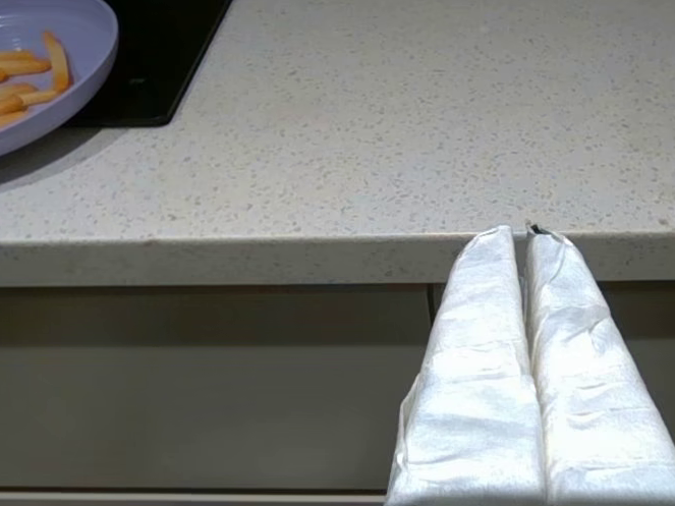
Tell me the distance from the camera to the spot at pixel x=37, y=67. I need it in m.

0.465 meters.

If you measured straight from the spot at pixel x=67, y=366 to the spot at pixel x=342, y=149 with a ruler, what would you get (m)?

0.228 meters.

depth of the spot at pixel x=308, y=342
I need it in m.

0.397 meters.

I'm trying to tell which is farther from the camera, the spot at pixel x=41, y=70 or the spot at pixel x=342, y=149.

The spot at pixel x=41, y=70.

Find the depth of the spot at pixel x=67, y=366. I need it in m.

0.448 meters.

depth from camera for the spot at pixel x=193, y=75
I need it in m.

0.450 meters.

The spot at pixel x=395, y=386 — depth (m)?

0.424 meters.

